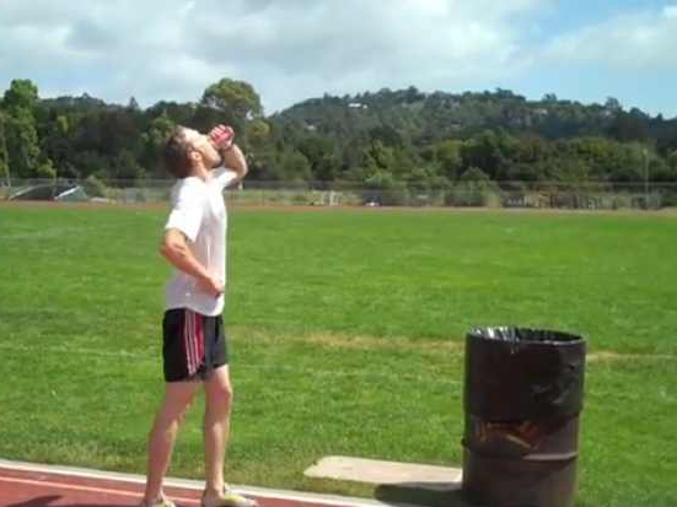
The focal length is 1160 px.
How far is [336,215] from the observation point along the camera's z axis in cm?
5374

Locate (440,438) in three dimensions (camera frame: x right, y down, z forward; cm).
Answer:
(73, 133, 828)

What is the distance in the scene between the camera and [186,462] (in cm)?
721

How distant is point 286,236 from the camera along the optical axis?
116 ft

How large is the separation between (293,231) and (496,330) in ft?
105

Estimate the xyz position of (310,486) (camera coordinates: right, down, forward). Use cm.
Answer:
(-16, 134, 663)

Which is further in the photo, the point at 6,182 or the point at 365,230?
the point at 6,182

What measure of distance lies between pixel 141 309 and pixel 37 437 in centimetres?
817

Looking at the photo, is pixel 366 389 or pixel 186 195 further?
pixel 366 389

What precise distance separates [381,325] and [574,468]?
8709mm

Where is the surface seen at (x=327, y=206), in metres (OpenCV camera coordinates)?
(-0.64, -2.68, 66.32)

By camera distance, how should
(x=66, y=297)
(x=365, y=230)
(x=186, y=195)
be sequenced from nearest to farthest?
(x=186, y=195) → (x=66, y=297) → (x=365, y=230)

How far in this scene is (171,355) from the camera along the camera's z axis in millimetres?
5552

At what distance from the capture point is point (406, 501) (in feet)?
20.9

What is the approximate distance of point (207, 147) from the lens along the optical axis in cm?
576

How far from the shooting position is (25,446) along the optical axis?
7546 mm

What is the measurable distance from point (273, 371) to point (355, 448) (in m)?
3.42

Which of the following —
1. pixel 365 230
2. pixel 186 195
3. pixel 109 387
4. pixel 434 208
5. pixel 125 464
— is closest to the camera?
pixel 186 195

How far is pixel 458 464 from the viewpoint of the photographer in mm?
7457

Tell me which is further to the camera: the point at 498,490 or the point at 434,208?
the point at 434,208

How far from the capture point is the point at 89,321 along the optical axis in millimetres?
14629

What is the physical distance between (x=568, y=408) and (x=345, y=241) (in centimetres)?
2740

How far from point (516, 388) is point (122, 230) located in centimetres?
3234
